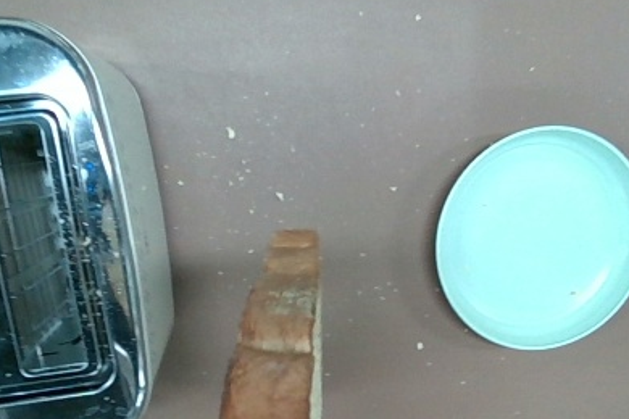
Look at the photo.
the blue plate width: 199mm
